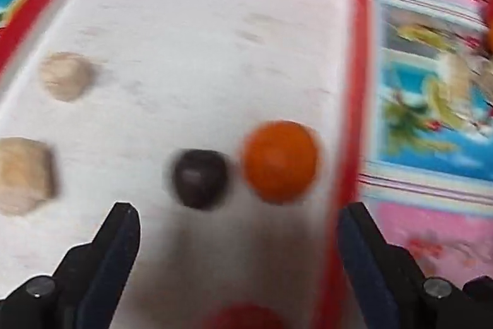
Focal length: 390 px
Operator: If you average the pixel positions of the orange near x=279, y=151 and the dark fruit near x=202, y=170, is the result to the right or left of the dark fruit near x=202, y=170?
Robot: right
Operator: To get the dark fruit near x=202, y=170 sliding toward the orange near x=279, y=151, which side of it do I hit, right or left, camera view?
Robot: left
